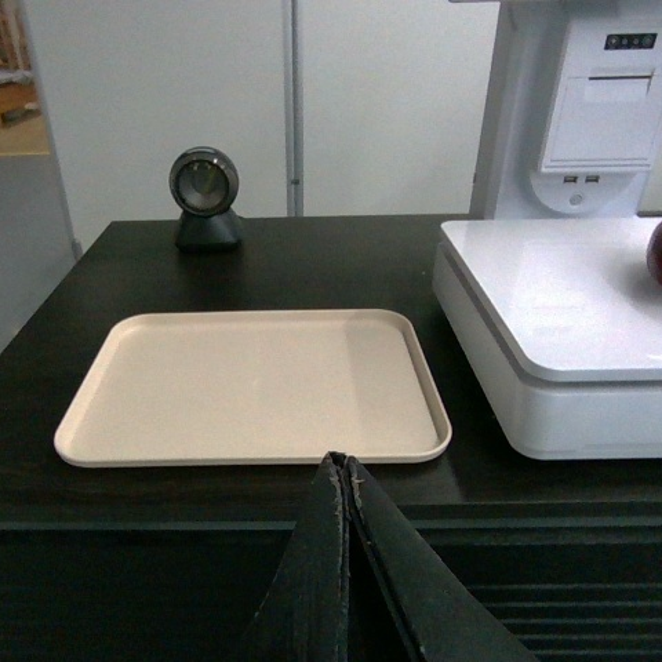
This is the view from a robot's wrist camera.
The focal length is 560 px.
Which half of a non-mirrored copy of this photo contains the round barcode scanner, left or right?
left
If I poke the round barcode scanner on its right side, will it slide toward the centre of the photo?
no
